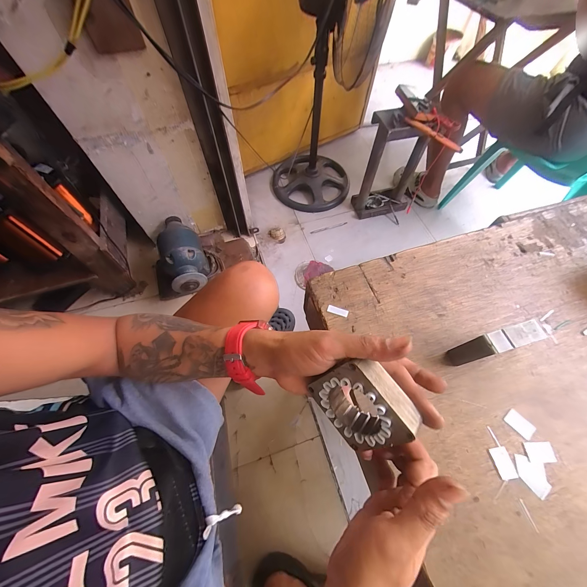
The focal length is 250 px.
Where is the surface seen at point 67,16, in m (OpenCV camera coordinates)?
(-0.486, -0.597, 0.547)

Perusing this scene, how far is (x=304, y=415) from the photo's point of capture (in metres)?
0.76

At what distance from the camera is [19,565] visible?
0.632 ft

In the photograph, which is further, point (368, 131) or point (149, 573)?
point (368, 131)

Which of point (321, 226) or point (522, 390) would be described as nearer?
point (522, 390)

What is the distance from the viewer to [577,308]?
0.38 meters

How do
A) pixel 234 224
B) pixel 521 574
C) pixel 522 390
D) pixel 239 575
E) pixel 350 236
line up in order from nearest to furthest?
pixel 521 574
pixel 522 390
pixel 239 575
pixel 234 224
pixel 350 236

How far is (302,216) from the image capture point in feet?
4.35

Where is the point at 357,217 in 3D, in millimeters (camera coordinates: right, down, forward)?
(326, -386, 1294)

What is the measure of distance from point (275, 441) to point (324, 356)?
64.2cm

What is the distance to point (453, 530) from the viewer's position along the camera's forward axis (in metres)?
0.27

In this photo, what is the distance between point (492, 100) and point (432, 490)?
1479 millimetres

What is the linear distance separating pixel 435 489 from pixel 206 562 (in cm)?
35.0

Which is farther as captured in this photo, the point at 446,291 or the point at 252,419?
the point at 252,419

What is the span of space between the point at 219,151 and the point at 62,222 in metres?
0.47

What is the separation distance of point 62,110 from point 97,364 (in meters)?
0.71

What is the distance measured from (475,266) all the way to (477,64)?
105.4 cm

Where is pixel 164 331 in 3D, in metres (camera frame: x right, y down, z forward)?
(-0.156, 0.046, 0.306)

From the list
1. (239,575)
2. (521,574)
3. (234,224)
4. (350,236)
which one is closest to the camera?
(521,574)

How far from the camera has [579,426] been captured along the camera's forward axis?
310mm

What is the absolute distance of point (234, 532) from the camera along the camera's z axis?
472mm

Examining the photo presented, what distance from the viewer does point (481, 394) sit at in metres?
0.33

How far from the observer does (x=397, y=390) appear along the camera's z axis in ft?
0.67
